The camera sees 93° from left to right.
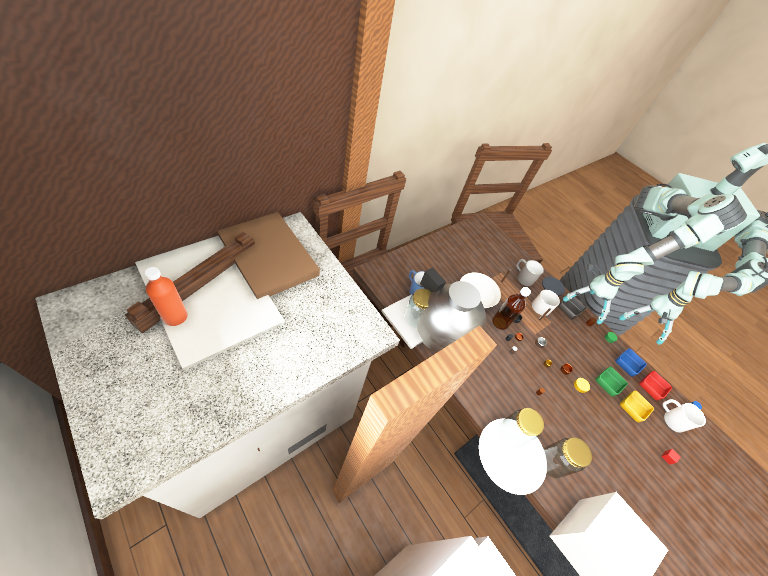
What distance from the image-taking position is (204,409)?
101.8 cm

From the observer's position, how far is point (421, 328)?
56.11 inches

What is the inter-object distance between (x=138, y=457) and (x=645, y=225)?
6.484 ft

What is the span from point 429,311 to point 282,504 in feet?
3.816

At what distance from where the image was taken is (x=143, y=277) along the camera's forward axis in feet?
3.974

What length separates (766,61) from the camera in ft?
10.274

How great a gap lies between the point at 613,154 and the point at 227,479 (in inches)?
193.66

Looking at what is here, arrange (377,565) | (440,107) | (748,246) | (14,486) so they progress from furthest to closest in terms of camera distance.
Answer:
(440,107) → (377,565) → (748,246) → (14,486)

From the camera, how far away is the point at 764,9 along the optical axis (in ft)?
9.945

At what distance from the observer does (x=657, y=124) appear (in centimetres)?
390.6

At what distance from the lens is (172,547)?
5.046 feet

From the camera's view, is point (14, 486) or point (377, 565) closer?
point (14, 486)

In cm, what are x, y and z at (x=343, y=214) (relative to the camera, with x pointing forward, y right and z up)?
(167.2, -18.5, 33.5)

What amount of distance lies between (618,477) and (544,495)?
11.89 inches

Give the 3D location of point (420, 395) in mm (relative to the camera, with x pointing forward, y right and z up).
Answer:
(748, 75, -219)

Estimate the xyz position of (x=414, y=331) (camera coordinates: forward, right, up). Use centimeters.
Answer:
(146.9, 12.2, -17.4)

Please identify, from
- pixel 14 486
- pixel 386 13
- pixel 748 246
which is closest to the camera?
pixel 386 13

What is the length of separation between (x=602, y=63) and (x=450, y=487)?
117.93 inches

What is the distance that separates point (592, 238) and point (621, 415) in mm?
2273

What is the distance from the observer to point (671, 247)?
1153 millimetres

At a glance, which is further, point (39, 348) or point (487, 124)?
point (487, 124)

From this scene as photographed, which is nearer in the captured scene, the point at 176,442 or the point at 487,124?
the point at 176,442

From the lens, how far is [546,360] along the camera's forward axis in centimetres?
149.1
